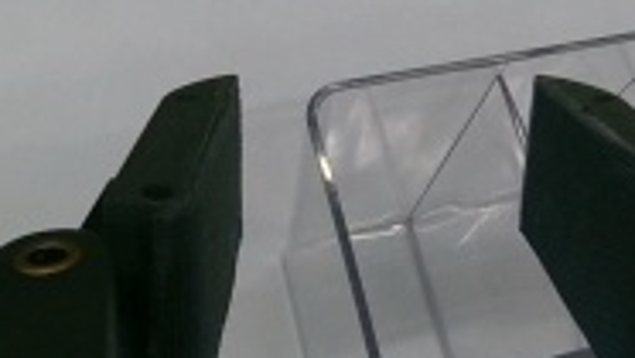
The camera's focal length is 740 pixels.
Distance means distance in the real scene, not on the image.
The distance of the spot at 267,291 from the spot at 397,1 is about 11.7cm.
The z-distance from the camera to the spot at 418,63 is 26.1cm.
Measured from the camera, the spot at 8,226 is 22.8cm away.
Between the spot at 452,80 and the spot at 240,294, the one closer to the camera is the spot at 452,80.
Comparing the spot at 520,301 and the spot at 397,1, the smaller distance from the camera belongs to the spot at 520,301.
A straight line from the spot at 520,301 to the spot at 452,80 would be 10.5cm long.
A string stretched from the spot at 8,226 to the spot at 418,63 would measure 14.5cm.
